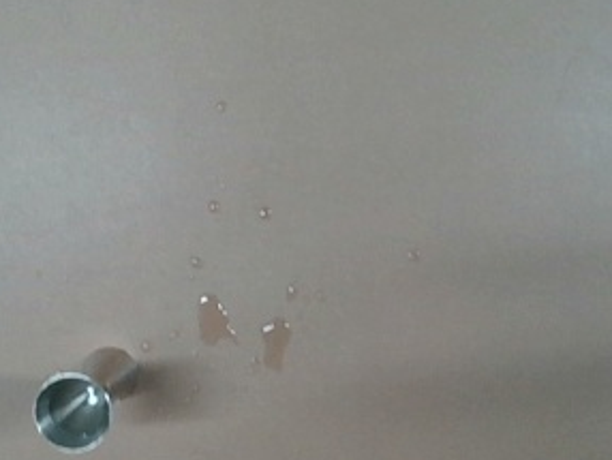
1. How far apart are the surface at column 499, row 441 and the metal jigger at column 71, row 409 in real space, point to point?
0.316 m.
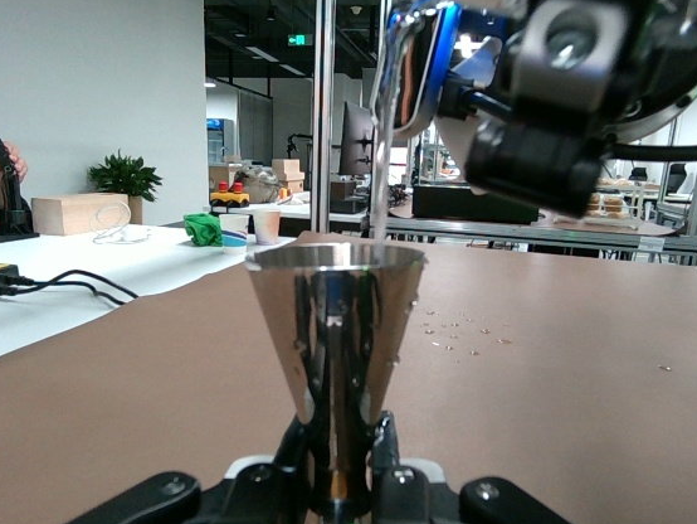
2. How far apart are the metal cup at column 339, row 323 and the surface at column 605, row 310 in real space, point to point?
0.753 m.
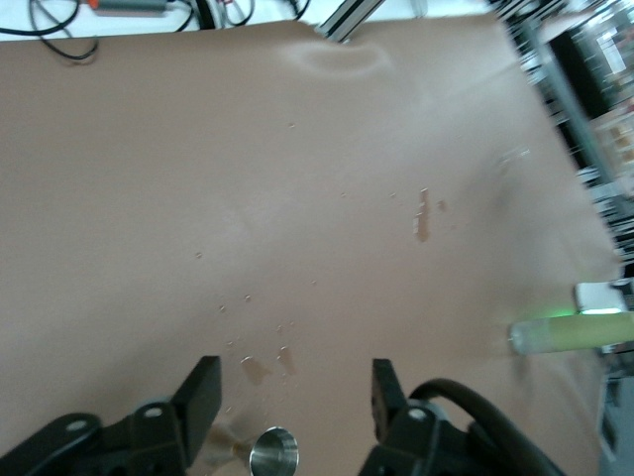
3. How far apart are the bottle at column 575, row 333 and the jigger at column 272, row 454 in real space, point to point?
0.704 m.
